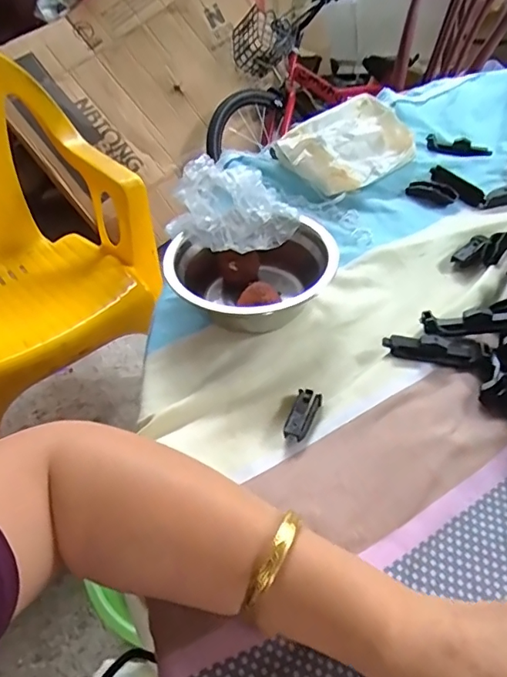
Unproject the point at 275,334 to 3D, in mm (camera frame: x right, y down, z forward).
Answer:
(18, -3, 409)

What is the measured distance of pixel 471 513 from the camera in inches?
11.88

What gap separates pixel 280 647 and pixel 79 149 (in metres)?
1.093

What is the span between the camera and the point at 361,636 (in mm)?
211

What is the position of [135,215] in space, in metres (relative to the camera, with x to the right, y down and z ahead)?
(-0.260, -0.270, 1.117)

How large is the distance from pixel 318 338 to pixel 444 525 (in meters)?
0.162

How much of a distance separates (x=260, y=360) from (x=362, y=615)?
205mm

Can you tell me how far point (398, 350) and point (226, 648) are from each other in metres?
0.228

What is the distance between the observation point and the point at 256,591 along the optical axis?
23.0 cm

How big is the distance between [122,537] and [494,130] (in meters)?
0.663

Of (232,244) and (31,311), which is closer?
(232,244)

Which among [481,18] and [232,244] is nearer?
[232,244]

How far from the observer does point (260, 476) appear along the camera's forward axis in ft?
1.049

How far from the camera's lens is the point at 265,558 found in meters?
0.231

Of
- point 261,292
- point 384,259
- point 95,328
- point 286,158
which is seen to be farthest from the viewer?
point 95,328

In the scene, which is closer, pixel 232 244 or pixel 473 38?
pixel 232 244

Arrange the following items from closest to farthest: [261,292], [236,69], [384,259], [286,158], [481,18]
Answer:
[261,292] < [384,259] < [286,158] < [481,18] < [236,69]

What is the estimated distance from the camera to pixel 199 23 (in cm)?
202.3

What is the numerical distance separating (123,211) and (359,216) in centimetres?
72.5

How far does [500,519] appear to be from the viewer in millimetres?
300

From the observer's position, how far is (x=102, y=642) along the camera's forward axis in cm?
97.8

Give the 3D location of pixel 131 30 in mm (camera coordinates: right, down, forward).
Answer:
(-482, -1214, 2002)

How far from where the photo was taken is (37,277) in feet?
4.064
